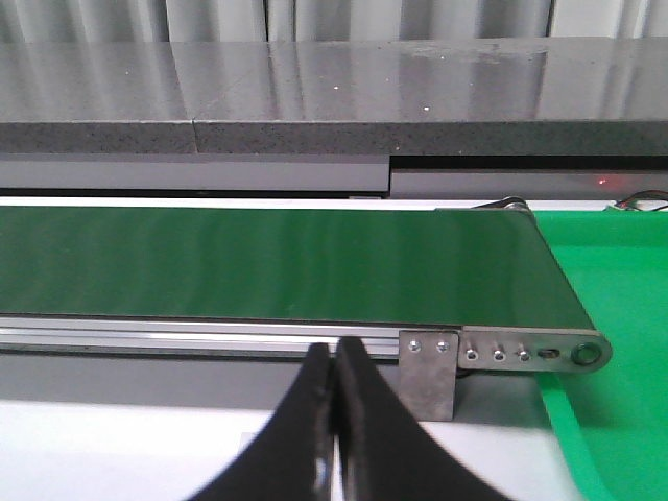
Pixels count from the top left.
the green tray near (609,412) L/R of the gripper: right
forward TCP travel left to the green tray near (609,412): 0.153 meters
the green tray near (609,412) above/below tool axis (wrist cam): down by 0.136 meters
